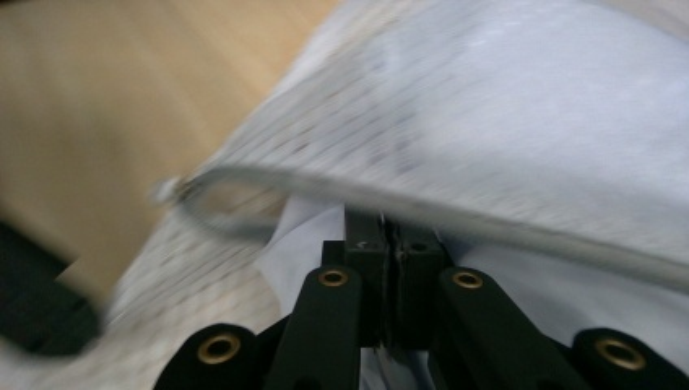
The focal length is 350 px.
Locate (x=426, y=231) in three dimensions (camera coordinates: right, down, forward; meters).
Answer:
(0.020, 0.009, 0.087)

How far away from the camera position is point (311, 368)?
0.050 metres

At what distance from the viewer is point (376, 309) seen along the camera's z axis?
0.078 meters

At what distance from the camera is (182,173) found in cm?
14.6

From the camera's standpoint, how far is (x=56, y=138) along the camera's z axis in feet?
0.489

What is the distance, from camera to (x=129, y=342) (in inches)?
3.81

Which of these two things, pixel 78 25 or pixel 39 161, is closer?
pixel 39 161

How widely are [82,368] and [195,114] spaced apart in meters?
0.107

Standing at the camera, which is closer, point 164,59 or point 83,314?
point 83,314

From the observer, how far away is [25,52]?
0.169 m

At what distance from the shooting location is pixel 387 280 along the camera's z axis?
79 millimetres

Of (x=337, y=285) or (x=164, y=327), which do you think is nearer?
(x=337, y=285)

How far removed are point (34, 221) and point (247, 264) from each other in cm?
8.4

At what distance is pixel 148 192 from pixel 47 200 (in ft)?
0.123

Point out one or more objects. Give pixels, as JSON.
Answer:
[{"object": "mesh bag", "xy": [455, 106]}]

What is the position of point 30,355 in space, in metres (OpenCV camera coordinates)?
(-0.075, 0.038, 0.084)

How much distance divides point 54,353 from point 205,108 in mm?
110

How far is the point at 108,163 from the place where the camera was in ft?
0.478
